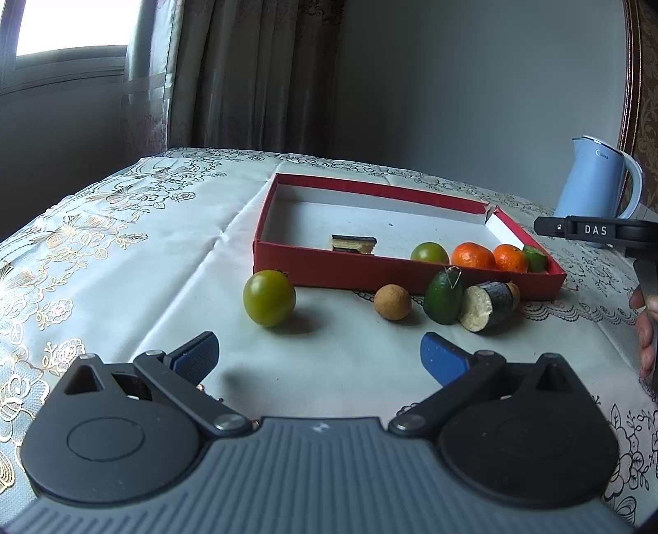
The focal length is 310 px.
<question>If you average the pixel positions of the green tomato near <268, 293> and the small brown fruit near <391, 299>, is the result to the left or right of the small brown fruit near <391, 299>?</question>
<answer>left</answer>
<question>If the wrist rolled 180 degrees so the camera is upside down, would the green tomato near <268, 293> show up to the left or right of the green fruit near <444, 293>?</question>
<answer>right</answer>
